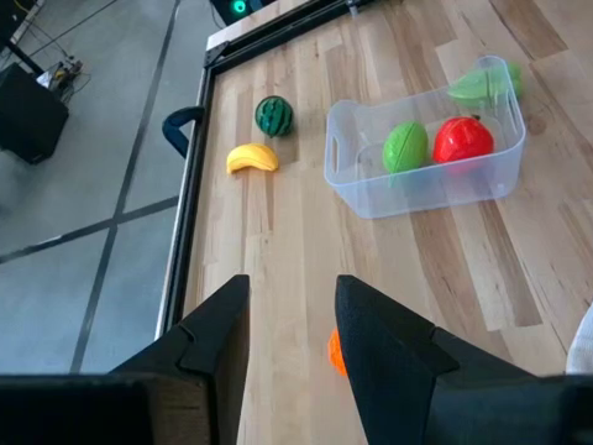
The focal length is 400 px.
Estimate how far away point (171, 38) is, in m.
3.316
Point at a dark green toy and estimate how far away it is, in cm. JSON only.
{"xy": [273, 110], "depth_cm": 60.9}
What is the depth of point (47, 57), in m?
4.134
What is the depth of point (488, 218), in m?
0.420
